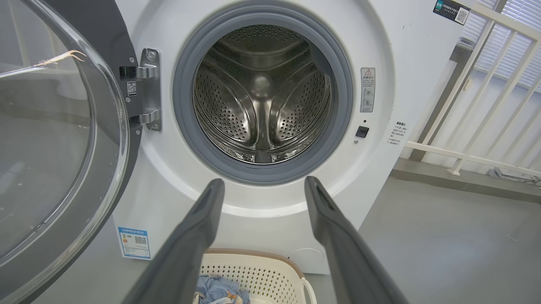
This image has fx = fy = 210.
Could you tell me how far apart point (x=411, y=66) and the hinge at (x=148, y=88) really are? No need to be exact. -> 415 mm
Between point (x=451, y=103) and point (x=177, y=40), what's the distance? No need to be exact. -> 1398 mm
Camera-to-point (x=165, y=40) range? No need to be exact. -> 301 mm
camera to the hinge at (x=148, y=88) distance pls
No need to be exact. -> 316 mm
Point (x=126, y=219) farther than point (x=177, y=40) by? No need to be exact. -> 132 mm
